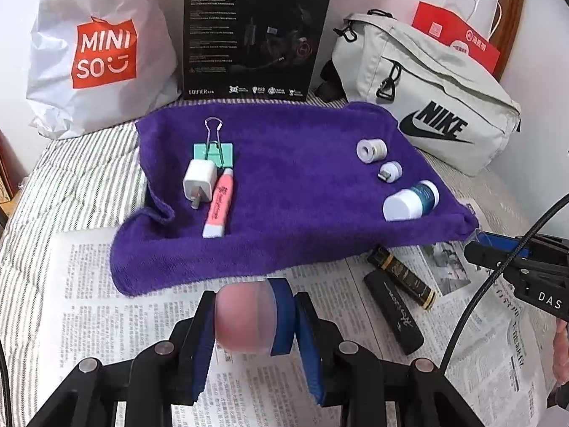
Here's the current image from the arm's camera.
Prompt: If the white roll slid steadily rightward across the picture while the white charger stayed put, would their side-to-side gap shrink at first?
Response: no

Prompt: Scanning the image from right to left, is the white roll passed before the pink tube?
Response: yes

